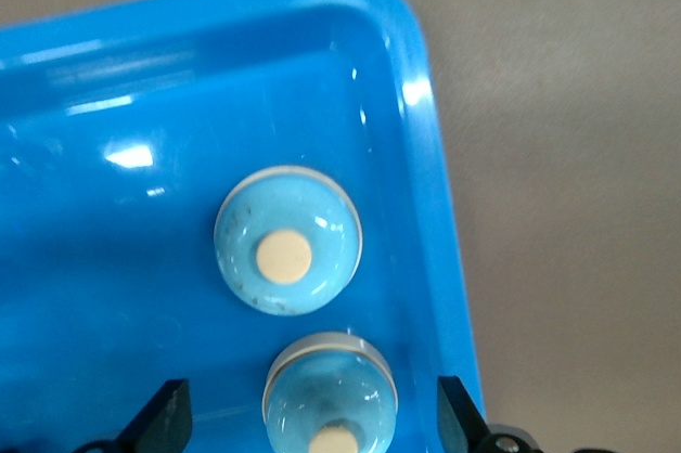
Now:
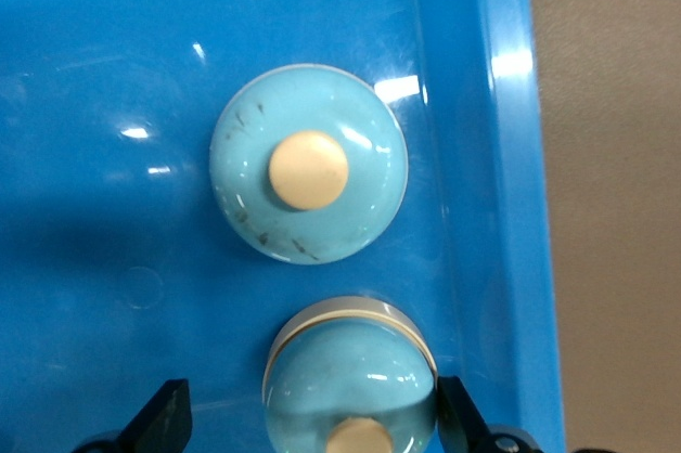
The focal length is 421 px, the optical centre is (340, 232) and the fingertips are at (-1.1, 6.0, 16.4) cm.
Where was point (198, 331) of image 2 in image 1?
[210, 360]
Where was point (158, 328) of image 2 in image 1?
[178, 360]
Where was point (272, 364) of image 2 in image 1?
[270, 386]
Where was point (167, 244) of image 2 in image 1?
[183, 296]
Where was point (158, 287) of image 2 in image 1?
[178, 331]
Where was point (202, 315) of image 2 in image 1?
[212, 349]
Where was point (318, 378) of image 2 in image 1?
[304, 397]
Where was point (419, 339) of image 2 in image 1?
[383, 363]
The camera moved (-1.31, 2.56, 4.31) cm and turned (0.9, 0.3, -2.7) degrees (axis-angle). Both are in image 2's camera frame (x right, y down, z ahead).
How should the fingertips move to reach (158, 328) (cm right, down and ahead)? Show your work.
Same point in image 1: (178, 360)
Lens distortion: small
Without the rotation = (178, 360) rotated by (-0.9, -0.3, 2.7) degrees = (169, 360)
Shift in y = 360 - 328 = 32 px
Pixels from centre = 360 - 232 = 128 px
Depth = (focal length · move down - pixels from centre · move ahead) / shift = (421 · 2.56 - 128 · 4.31) / 32 = (1077.76 - 551.68) / 32 = 526.08 / 32 = 16.4 cm
Right of the camera = (x - centre x) · depth / focal length = (158 - 340) · 16.4 / 421 = -7.1 cm
Down from the camera = (y - centre y) · depth / focal length = (328 - 232) · 16.4 / 421 = 3.7 cm
Offset = (right, down, depth) - fingertips = (-7.1, 3.7, 16.4) - (-1.1, 6.0, 16.4) = (-6.0, -2.3, 0.0) cm
Between the fingers? no
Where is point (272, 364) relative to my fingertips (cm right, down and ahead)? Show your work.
Same point in image 1: (270, 386)
Lens distortion: small
Without the rotation = (270, 386) rotated by (-0.9, -0.3, 2.7) degrees = (260, 390)
Shift in y = 390 - 364 = 26 px
Pixels from centre = 390 - 232 = 158 px
Depth = (focal length · move down - pixels from centre · move ahead) / shift = (421 · 2.56 - 158 · 4.31) / 26 = (1077.76 - 680.98) / 26 = 396.78 / 26 = 15.3 cm
Right of the camera = (x - centre x) · depth / focal length = (272 - 340) · 15.3 / 421 = -2.5 cm
Down from the camera = (y - centre y) · depth / focal length = (364 - 232) · 15.3 / 421 = 4.8 cm
Offset = (right, down, depth) - fingertips = (-2.5, 4.8, 15.3) - (-1.1, 6.0, 16.4) = (-1.4, -1.2, -1.1) cm
Between the fingers? maybe
